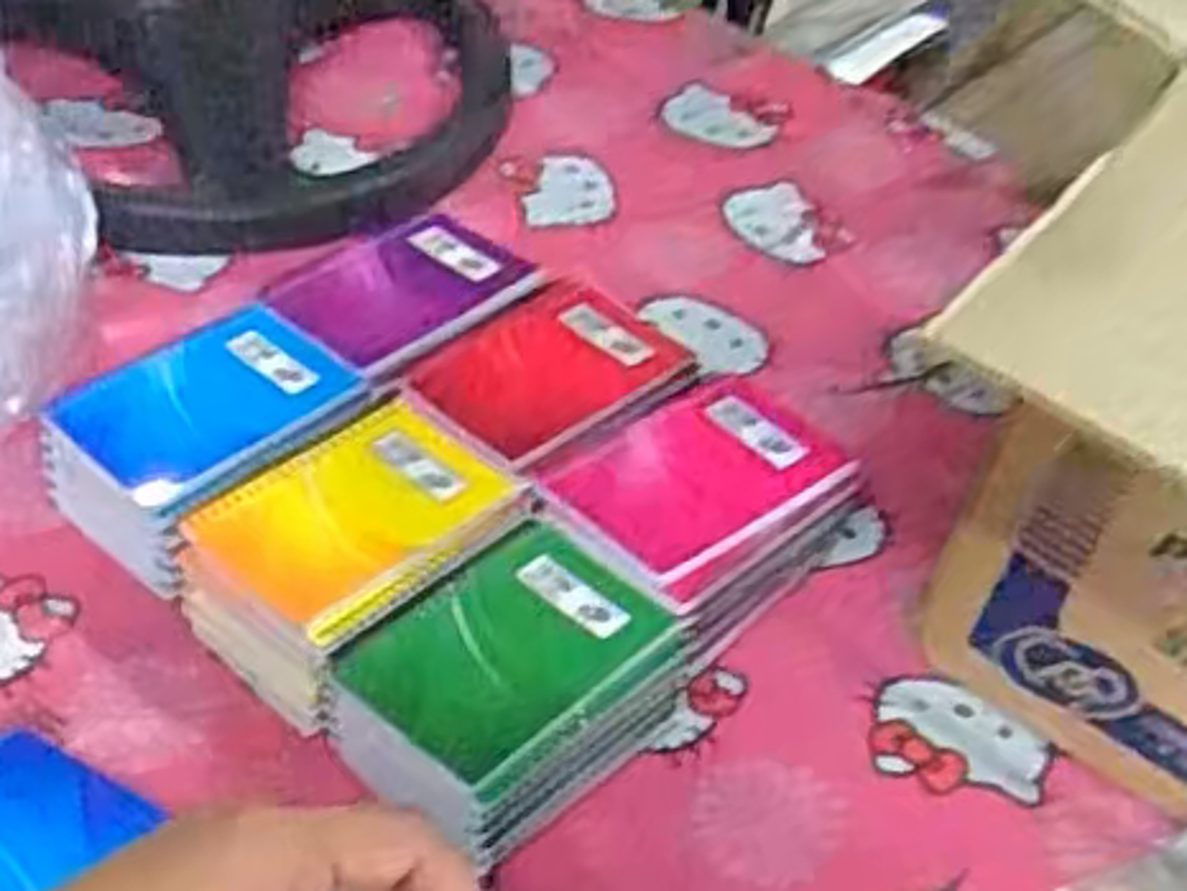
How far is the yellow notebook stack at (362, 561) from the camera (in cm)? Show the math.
Edges: (448, 422), (221, 660)
Actual size: about 14.5 cm
Size in the image = sqrt((448 - 221)^2 + (660 - 422)^2) = 329 px
Focal length: about 1560 px
Depth = focal length * actual size / size in the image = 1560 * 14.5 / 329 = 68.8 cm
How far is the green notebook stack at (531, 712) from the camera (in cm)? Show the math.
Edges: (371, 792), (633, 582)
Actual size: about 13.9 cm
Size in the image = sqrt((633 - 371)^2 + (792 - 582)^2) = 336 px
Depth = focal length * actual size / size in the image = 1560 * 13.9 / 336 = 64.5 cm
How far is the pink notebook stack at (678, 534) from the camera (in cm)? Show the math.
Edges: (601, 437), (773, 592)
Actual size: about 10.7 cm
Size in the image = sqrt((773 - 601)^2 + (592 - 437)^2) = 232 px
Depth = focal length * actual size / size in the image = 1560 * 10.7 / 232 = 71.9 cm
